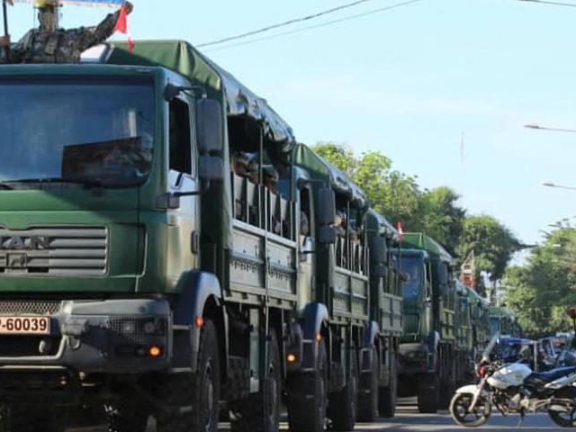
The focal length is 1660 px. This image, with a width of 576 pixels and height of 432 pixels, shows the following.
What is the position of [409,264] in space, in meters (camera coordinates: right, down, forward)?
(2.31, 0.91, 31.52)

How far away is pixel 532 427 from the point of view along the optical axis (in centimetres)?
2350

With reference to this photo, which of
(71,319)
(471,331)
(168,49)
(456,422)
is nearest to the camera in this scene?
(71,319)

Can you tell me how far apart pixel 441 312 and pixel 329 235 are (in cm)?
1507

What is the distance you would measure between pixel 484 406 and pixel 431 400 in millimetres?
7166

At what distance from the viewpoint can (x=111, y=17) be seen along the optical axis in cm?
1442

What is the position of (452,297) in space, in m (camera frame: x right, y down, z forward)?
(3.69, 1.83, 37.40)

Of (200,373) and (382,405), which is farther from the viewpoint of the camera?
(382,405)

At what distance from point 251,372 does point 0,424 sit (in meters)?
3.97

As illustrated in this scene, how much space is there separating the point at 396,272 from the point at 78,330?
17542 millimetres

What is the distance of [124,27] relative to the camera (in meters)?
15.1

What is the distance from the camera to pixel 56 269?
39.4 ft

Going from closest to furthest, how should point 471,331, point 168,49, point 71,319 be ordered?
point 71,319, point 168,49, point 471,331

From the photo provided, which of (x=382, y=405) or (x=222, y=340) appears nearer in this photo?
(x=222, y=340)

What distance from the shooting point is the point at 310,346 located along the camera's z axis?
1818 cm

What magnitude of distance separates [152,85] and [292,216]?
5568 mm

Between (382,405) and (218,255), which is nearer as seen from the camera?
(218,255)

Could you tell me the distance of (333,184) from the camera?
21.5m

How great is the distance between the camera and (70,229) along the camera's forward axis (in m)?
12.0

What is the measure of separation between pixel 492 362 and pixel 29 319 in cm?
1375

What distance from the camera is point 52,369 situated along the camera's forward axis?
11997mm

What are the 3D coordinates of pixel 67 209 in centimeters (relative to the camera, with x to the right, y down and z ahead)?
(-160, -5, 1199)

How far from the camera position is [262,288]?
15.5 meters
